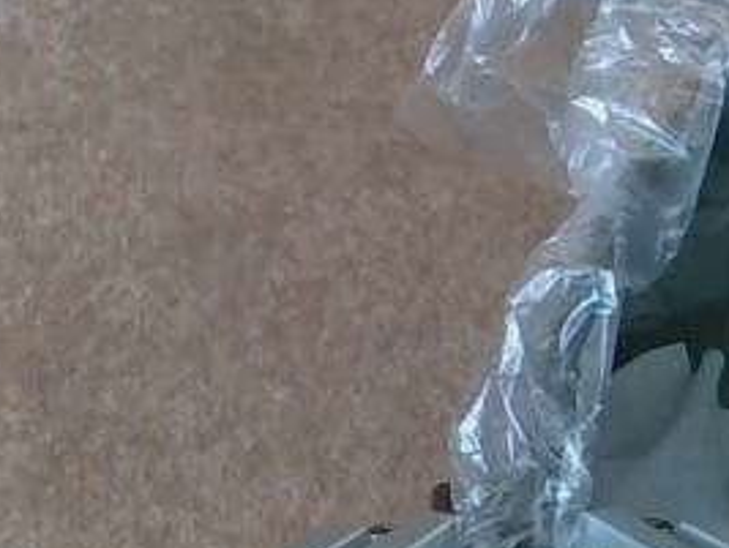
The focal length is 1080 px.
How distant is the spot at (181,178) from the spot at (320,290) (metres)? 0.08 metres
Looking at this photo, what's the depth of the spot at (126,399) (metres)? 0.43 metres
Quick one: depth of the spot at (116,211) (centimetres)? 46 centimetres
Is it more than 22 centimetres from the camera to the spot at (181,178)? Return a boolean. True
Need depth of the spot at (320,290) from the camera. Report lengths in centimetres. 46 centimetres
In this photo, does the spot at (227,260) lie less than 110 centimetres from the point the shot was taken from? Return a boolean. True
